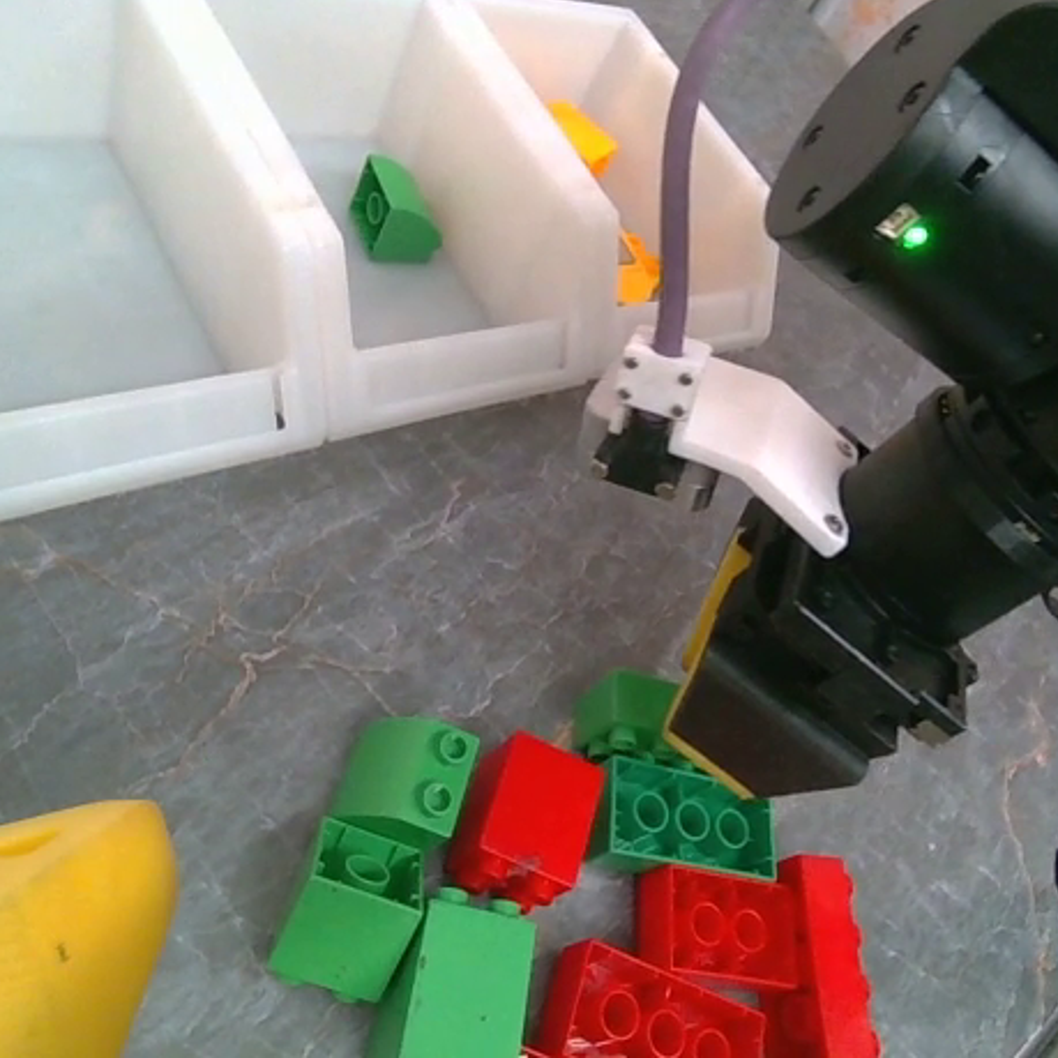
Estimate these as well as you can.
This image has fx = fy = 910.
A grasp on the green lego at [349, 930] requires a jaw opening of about 3.1 centimeters.
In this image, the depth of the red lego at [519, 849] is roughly 26.0 centimeters.
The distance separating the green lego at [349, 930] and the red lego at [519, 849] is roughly 5.1 centimeters.
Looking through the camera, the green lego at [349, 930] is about 23.4 centimeters away.
